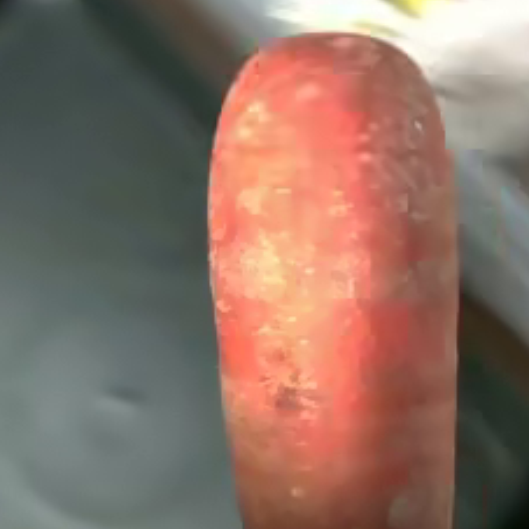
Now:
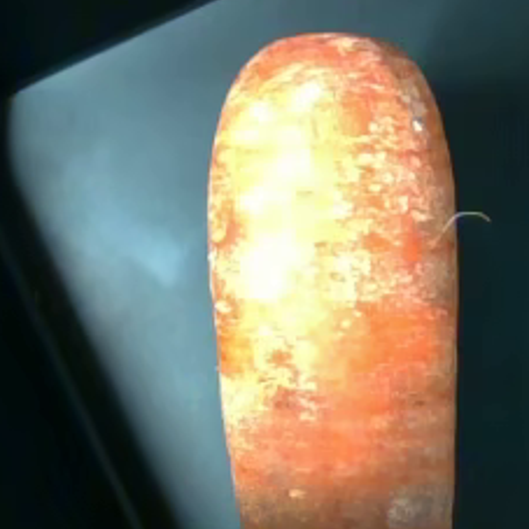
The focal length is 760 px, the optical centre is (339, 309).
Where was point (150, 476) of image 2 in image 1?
out of view
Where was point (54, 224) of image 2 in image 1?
out of view
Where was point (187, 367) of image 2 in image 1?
out of view
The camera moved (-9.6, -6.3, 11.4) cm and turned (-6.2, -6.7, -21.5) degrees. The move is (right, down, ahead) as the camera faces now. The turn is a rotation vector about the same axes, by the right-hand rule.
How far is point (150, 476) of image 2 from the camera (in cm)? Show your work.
Same point in image 1: out of view, so can't triangulate
Depth by eye ≈ 14.8 cm
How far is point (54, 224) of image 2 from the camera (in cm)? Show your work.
Same point in image 1: out of view, so can't triangulate
Depth by eye ≈ 14.4 cm
